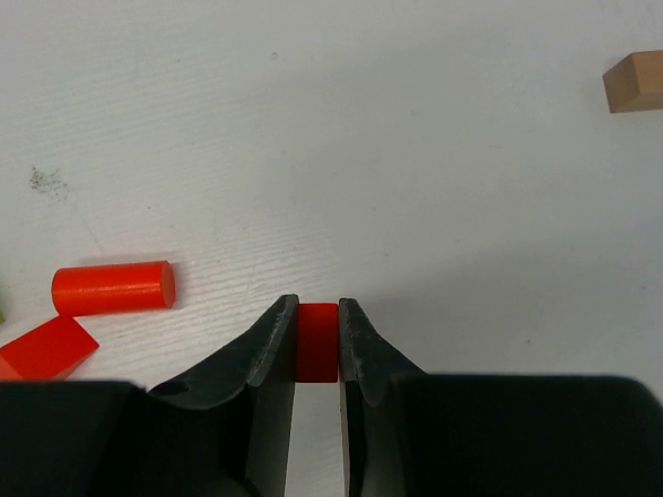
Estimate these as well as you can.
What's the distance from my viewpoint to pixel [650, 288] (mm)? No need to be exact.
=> ~245 mm.
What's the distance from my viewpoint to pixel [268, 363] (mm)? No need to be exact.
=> ~88 mm.
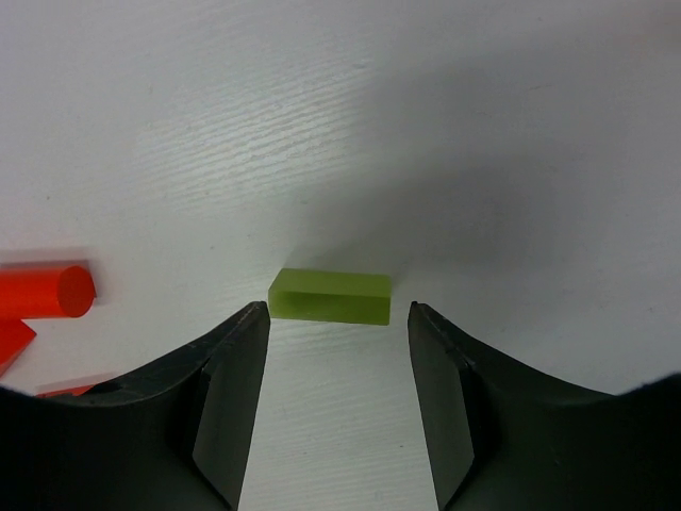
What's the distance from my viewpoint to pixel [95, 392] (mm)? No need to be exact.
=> ~75 mm.
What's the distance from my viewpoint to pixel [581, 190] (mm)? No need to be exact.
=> ~171 mm.
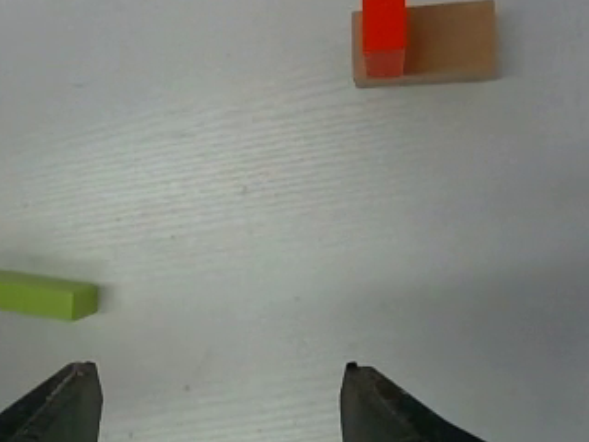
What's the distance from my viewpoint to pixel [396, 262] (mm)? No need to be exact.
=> ~298 mm.
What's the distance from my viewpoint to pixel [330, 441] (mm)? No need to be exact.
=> ~304 mm.
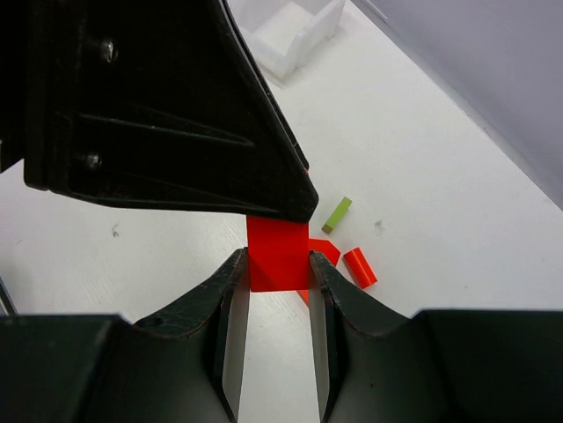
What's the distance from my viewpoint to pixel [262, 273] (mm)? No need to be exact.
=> ~142 mm.
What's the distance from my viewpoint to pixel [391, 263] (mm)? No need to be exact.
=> ~468 mm.
